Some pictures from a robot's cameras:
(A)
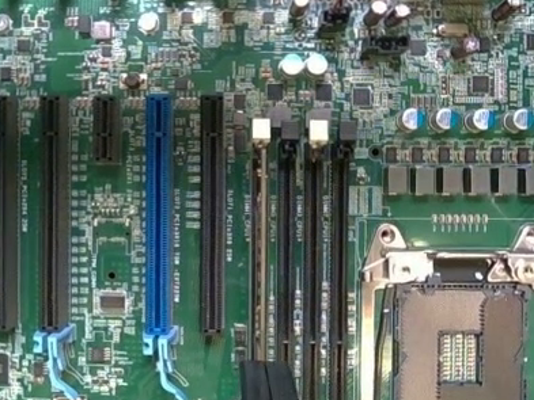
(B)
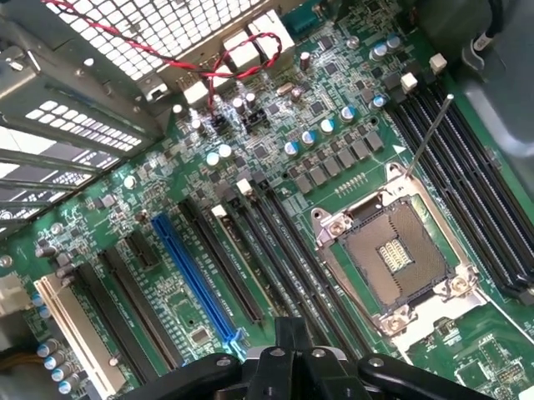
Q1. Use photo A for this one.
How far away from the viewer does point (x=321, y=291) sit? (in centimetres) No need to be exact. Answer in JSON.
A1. {"estimate_cm": 21}

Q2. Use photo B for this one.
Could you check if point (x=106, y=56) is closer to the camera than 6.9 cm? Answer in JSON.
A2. {"estimate": false}

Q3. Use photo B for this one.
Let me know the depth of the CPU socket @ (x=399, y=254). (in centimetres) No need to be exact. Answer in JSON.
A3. {"estimate_cm": 21}

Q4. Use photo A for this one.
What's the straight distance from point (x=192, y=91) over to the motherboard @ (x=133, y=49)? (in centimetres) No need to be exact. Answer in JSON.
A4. {"estimate_cm": 3}

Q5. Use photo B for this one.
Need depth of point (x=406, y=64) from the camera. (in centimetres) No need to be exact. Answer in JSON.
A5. {"estimate_cm": 21}

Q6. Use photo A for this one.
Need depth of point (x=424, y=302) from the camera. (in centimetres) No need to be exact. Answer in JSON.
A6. {"estimate_cm": 21}

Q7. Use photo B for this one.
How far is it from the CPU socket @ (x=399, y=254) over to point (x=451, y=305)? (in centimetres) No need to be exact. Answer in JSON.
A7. {"estimate_cm": 4}

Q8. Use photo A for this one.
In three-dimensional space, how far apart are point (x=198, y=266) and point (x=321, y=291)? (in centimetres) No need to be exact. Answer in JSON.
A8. {"estimate_cm": 5}

